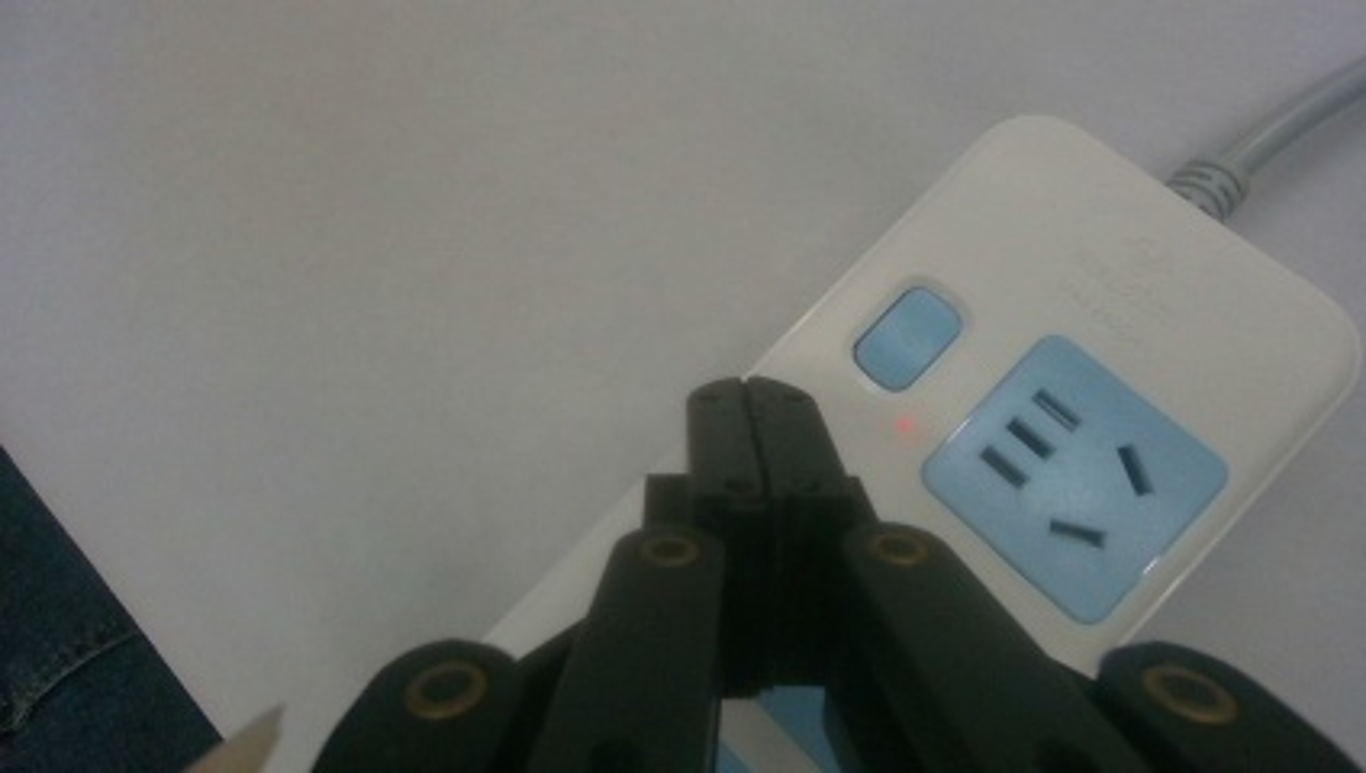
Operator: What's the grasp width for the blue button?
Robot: About 0.012 meters.
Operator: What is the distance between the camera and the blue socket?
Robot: About 0.109 meters.
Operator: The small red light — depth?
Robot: About 0.115 meters.
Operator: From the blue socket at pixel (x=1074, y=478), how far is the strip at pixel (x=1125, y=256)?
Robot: About 0.039 meters.
